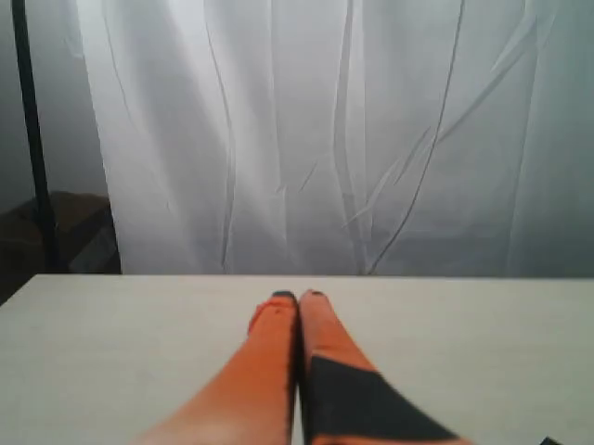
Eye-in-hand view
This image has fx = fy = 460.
From the camera's point of view, which is nearer: the point at x=519, y=352 or the point at x=354, y=258? Answer in JSON.
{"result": "point at x=519, y=352"}
Please tell me the depth of the point at x=213, y=84 as seen from the camera. Report lengths in millimetres. Answer in JSON.
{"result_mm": 753}
The point at x=138, y=129: less than 300 mm from camera? Answer in JSON.
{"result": false}
I need the actual distance from the point at x=577, y=209 to the point at x=213, y=84, not the on-screen one. Report lengths in millimetres. Answer in JSON.
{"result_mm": 670}
At what distance from the camera does the point at x=155, y=78 appear (millimetres)? Answer in JSON.
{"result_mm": 746}
What distance separates the point at x=416, y=48 from the camera (millimetres)? Answer in JSON.
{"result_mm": 726}
How distant is the point at x=155, y=78 from the point at x=519, y=352 (millimetres)? Answer in JSON.
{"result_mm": 661}
